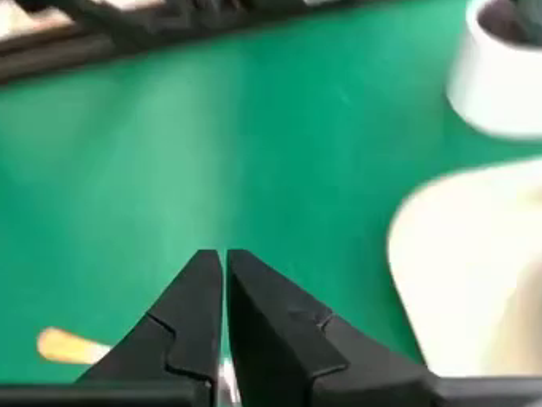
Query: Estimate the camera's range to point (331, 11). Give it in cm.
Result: 54.1 cm or so.
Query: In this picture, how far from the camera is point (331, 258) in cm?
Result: Maybe 36.1 cm.
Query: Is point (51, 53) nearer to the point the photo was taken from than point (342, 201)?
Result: nope
